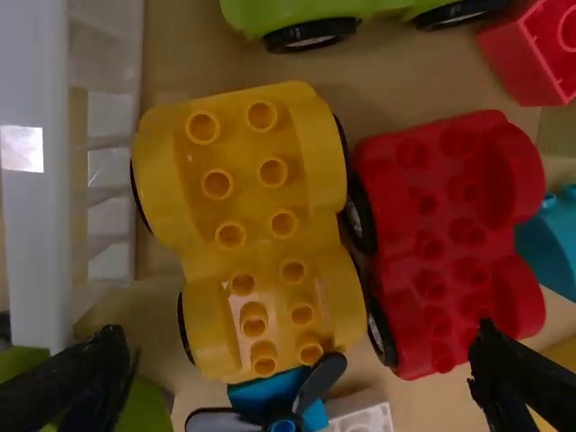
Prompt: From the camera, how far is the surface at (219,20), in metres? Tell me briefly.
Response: Roughly 0.111 meters from the viewpoint.

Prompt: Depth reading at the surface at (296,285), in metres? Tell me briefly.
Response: Somewhere near 0.112 meters.

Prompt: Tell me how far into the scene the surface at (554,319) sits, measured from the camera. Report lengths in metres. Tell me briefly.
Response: Roughly 0.168 meters.

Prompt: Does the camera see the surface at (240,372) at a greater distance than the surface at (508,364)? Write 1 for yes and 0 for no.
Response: 1

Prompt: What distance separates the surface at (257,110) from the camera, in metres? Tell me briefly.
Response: 0.094 meters, roughly.

